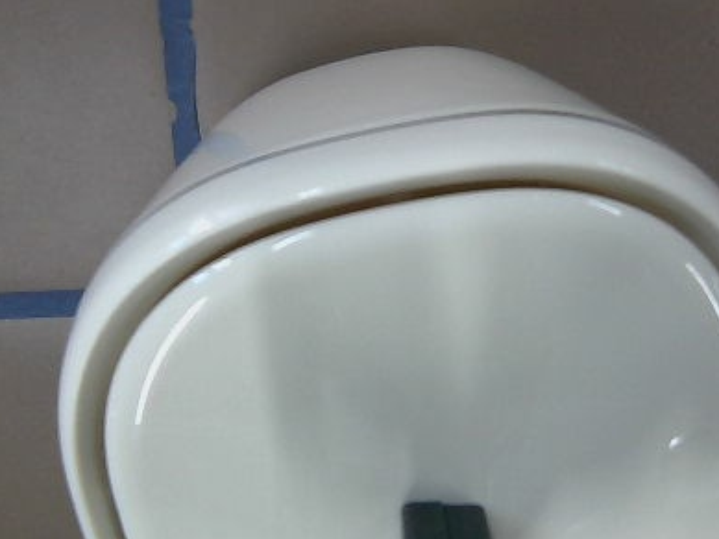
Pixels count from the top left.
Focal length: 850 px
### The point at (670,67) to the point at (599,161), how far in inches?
5.6 inches

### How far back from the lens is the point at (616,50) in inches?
10.0 inches

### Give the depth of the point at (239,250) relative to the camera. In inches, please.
5.4 inches

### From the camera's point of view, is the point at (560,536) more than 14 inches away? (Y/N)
N

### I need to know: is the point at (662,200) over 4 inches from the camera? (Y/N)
Y

